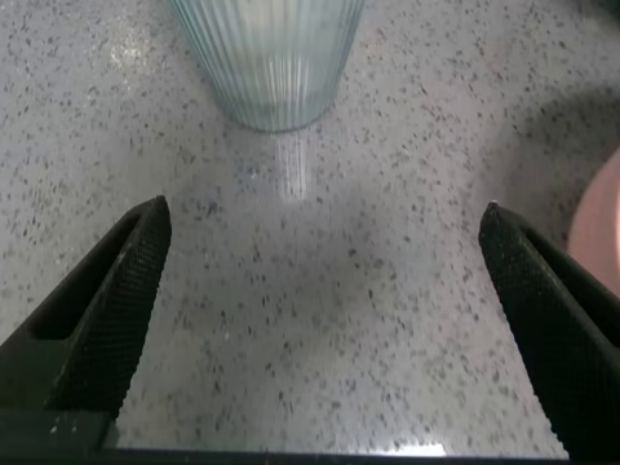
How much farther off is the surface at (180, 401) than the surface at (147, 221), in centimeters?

8.8 cm.

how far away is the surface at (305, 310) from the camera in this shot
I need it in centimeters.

20.2 cm.

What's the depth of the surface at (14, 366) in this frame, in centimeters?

6.5 cm.

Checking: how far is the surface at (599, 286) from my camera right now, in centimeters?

9.0 cm.

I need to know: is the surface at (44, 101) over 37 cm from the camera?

No.

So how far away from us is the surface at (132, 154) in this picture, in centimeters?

21.6 cm.

